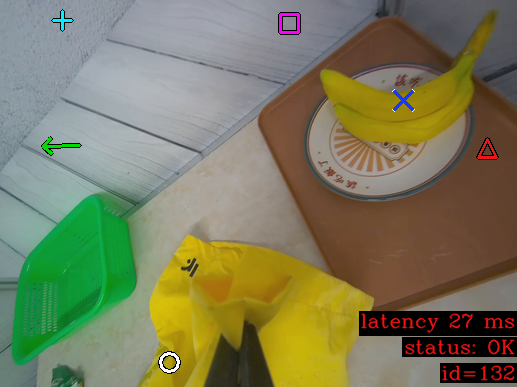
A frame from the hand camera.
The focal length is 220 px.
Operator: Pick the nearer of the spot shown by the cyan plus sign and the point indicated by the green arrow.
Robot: the spot shown by the cyan plus sign
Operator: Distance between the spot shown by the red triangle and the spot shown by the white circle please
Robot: 530 mm
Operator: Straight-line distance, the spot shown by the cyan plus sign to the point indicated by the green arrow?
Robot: 229 mm
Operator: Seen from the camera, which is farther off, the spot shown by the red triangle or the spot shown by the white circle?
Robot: the spot shown by the white circle
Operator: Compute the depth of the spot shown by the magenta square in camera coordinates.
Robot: 380 mm
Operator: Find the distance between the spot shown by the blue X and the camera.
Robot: 276 mm
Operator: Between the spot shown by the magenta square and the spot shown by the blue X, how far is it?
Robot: 228 mm
